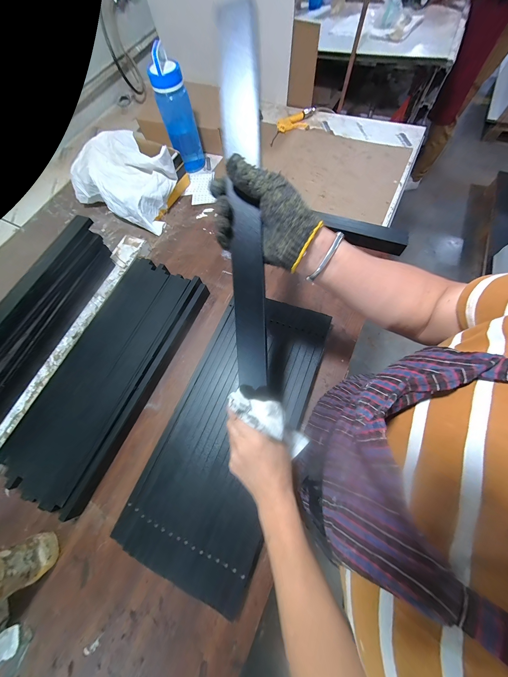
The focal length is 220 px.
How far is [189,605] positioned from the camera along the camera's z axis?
0.38 meters

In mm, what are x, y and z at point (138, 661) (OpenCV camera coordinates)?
(-190, 529, 361)

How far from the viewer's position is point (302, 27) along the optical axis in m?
0.76

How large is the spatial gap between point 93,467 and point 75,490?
4.4cm

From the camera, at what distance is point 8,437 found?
470 mm

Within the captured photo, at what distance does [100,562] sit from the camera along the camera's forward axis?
0.41 metres

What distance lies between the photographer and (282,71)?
35.39 inches

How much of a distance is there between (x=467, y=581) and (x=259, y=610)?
0.41 m

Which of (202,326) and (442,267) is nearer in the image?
(202,326)

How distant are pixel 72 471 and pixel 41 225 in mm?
814

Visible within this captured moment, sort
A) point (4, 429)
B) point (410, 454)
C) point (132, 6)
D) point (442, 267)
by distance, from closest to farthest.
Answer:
point (410, 454)
point (4, 429)
point (132, 6)
point (442, 267)

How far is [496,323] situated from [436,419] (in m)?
0.10

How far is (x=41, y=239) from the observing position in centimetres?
73.3

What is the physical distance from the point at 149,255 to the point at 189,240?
13.3 cm

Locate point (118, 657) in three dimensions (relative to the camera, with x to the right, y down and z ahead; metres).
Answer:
(-0.222, 0.524, 0.362)

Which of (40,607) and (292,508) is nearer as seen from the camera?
(292,508)

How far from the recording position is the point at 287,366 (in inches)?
19.02

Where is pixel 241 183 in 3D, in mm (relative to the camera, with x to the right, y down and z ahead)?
(-14, -172, 246)

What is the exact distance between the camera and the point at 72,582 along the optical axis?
0.40 metres

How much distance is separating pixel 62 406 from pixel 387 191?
1.11 metres

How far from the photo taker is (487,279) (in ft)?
0.72

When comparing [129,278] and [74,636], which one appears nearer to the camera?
[74,636]

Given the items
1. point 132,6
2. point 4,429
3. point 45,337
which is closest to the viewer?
point 4,429
